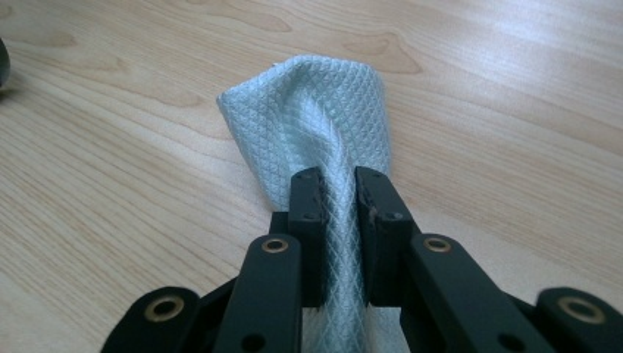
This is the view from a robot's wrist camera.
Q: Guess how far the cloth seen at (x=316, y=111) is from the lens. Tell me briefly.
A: Maybe 3.8in.
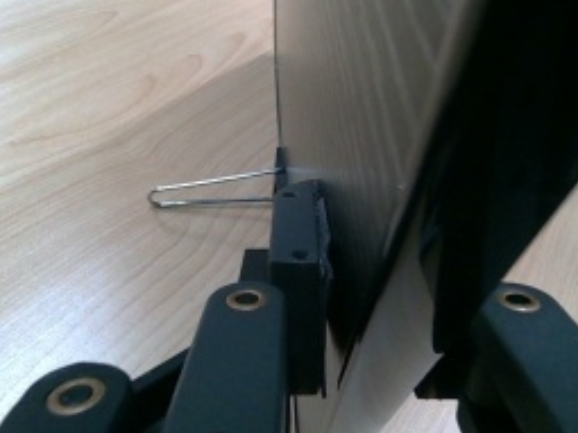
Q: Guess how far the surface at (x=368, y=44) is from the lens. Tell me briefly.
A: Maybe 2.6in.
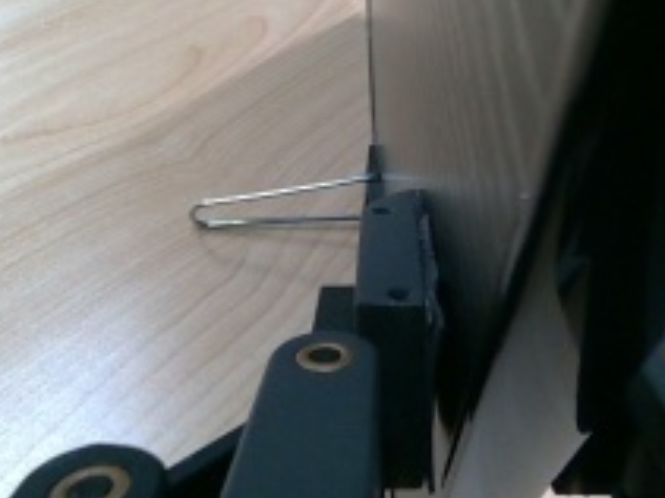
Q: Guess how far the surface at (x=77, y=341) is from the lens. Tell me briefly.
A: Maybe 9.2in.
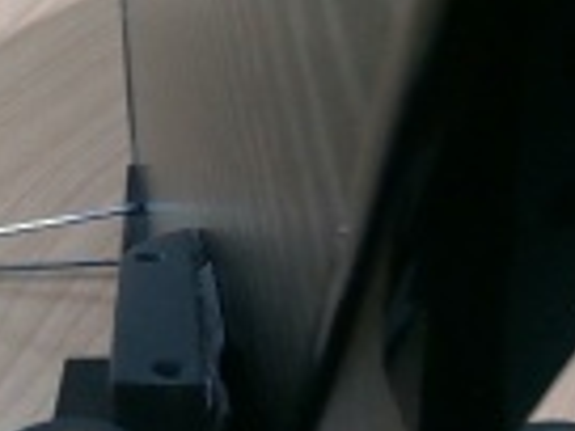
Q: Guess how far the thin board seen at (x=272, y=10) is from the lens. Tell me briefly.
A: Maybe 3.0in.
